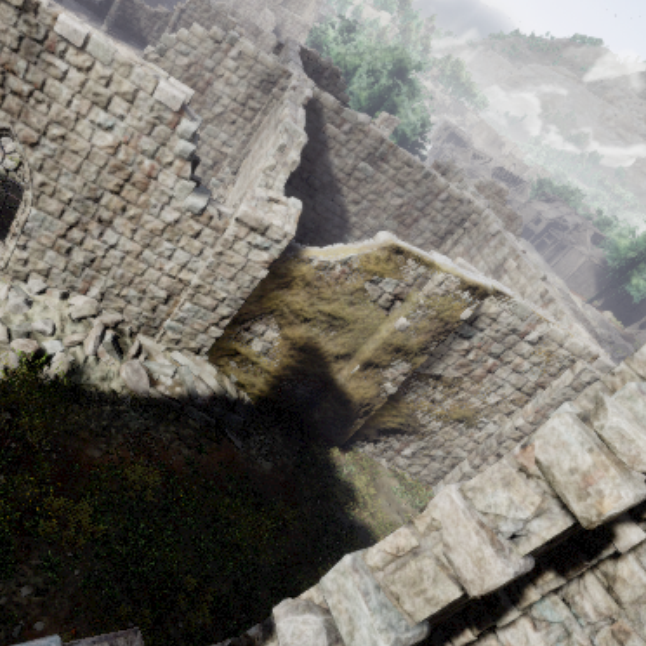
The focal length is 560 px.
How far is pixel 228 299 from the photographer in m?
13.3

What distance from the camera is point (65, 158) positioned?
447 inches

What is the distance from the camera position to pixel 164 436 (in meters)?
12.6

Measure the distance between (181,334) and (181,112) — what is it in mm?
5562

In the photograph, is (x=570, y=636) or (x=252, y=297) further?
(x=252, y=297)

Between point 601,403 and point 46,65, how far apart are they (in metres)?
11.1

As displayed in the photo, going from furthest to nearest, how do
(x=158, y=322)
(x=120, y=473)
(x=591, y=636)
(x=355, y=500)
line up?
(x=355, y=500), (x=158, y=322), (x=120, y=473), (x=591, y=636)

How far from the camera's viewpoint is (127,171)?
11595mm

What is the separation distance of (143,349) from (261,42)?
4171cm

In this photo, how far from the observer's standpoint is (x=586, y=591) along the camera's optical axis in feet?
21.5

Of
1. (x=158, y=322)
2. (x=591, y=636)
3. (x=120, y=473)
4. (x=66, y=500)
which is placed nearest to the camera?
(x=591, y=636)

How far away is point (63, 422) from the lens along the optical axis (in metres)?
11.1

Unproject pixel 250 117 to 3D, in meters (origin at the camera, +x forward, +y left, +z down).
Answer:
(20.34, 2.78, -7.88)

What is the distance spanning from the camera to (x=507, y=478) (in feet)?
16.1

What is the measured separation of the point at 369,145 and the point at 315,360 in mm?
10411

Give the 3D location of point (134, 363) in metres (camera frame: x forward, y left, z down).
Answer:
(13.02, 4.54, 0.94)

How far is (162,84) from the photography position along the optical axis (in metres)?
10.6

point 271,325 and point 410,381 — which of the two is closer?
point 271,325

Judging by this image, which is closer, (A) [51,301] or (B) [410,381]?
(A) [51,301]

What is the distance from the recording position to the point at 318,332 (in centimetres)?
1428

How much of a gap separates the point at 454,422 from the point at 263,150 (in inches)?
385

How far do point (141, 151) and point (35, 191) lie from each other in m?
2.71

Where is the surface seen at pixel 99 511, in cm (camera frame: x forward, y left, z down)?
(1023, 414, 343)
